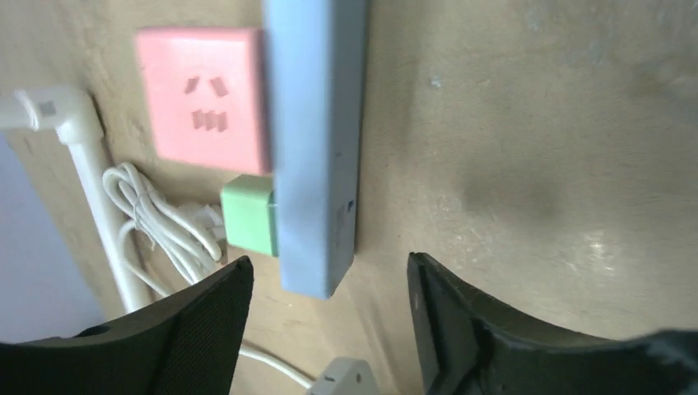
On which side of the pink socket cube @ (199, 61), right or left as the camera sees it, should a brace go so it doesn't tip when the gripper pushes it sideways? Left.
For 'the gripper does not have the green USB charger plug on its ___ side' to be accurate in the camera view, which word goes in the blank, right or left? Right.
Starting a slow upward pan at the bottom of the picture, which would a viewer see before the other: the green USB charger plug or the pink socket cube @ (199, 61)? The green USB charger plug.
